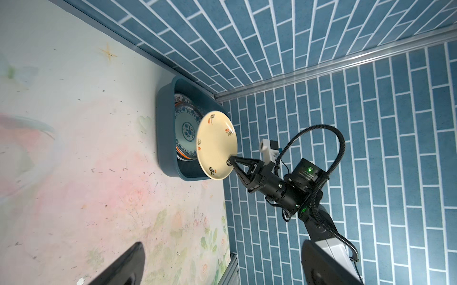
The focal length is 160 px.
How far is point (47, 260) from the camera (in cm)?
21.3
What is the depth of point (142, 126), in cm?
36.6
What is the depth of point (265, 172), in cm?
37.1
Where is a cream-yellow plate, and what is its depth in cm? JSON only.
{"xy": [216, 135], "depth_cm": 39.0}
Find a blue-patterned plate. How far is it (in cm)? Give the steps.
Pixel: (188, 116)
Edge pixels: (188, 103), (188, 158)
Apparent span = 158 - 103 = 55 px
Actual span ~ 14.6 cm
Depth = focal length * actual span / apparent span = 160 * 14.6 / 55 = 42.5 cm
